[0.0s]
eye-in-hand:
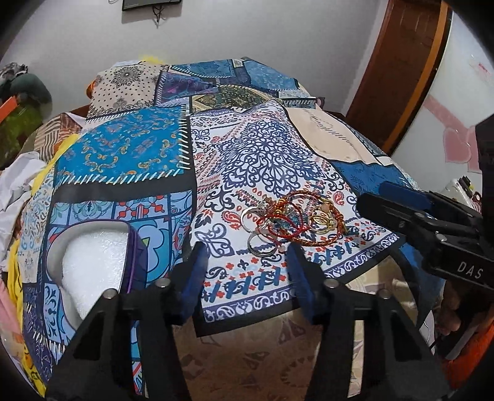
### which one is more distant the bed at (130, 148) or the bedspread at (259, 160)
The bed

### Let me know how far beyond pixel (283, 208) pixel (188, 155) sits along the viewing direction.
84 millimetres

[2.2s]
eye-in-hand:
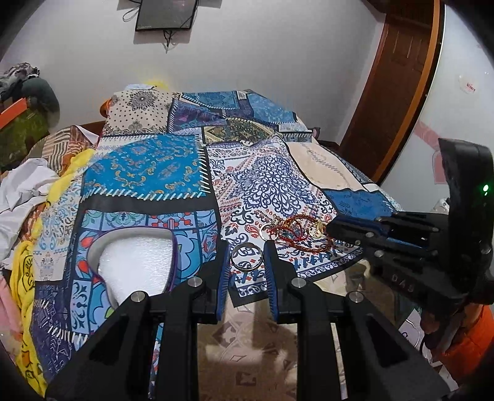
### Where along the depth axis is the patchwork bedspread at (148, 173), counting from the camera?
283 millimetres

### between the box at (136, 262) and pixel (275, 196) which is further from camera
Pixel (275, 196)

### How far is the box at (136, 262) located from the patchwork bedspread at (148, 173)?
175 millimetres

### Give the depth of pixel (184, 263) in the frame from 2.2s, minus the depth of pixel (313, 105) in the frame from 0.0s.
-361 millimetres

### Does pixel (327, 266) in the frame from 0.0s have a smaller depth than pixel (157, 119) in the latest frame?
Yes

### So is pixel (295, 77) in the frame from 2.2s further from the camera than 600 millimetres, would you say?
Yes

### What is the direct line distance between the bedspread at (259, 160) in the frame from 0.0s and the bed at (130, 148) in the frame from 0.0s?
188 millimetres

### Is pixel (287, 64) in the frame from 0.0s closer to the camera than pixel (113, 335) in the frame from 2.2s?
No

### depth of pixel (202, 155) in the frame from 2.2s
339 millimetres

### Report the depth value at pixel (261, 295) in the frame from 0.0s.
101 millimetres

